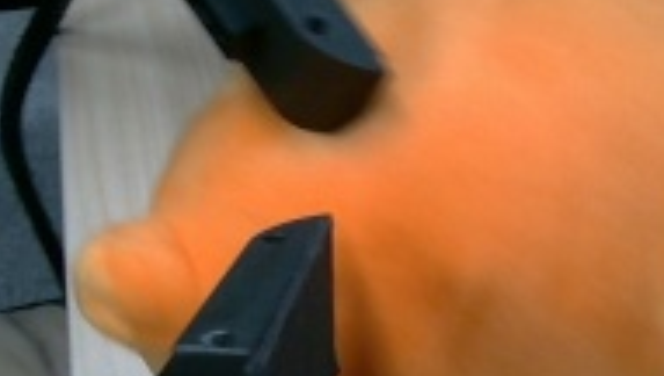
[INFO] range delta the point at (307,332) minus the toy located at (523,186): -3 centimeters
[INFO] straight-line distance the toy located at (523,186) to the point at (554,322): 2 centimeters
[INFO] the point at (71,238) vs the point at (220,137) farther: the point at (71,238)
